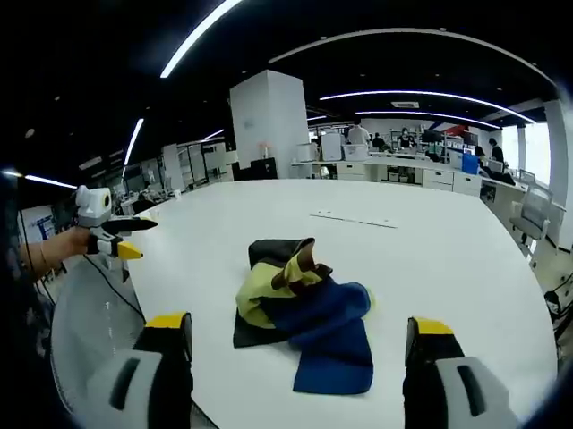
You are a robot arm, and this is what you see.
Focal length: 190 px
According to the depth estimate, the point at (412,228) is forty-seven centimetres from the camera.
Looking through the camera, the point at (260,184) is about one hundred thirty-seven centimetres away.
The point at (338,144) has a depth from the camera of two hundred twenty-two centimetres.
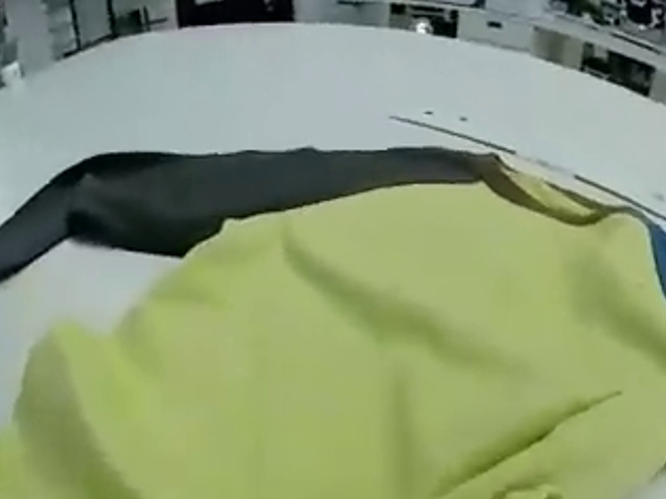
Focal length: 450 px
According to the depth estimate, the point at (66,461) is thirteen centimetres from the camera.
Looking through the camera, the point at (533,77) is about sixty-five centimetres away.
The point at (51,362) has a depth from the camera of fifteen centimetres.
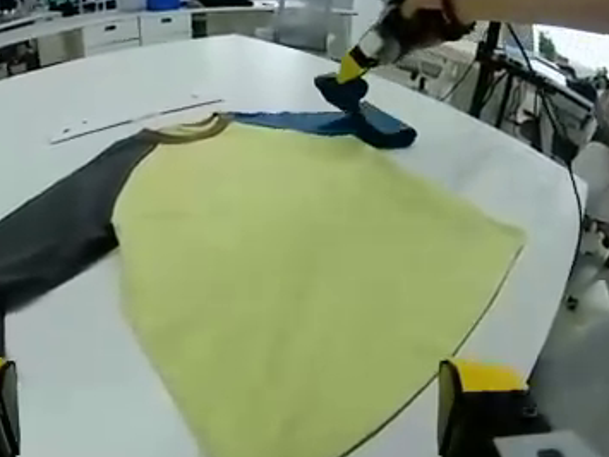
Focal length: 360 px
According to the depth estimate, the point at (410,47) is thirty-seven centimetres from the camera.
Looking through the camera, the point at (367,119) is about fifty-one centimetres away.
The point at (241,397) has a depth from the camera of nineteen centimetres.
